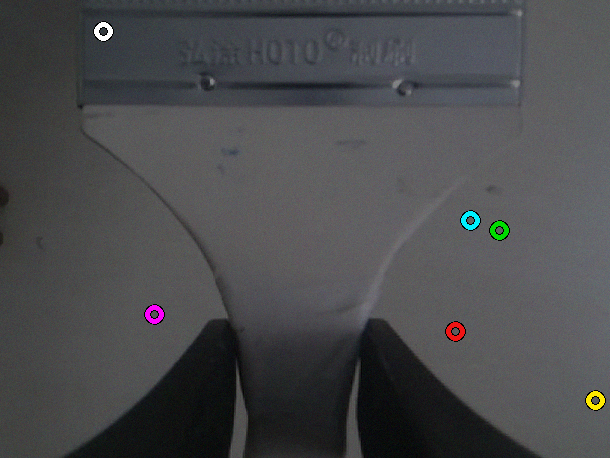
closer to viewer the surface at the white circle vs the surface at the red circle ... surface at the white circle
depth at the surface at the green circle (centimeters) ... 20.0
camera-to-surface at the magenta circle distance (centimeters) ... 19.3
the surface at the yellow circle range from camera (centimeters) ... 22.2
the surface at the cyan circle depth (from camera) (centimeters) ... 19.8
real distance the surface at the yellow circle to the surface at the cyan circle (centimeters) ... 9.3
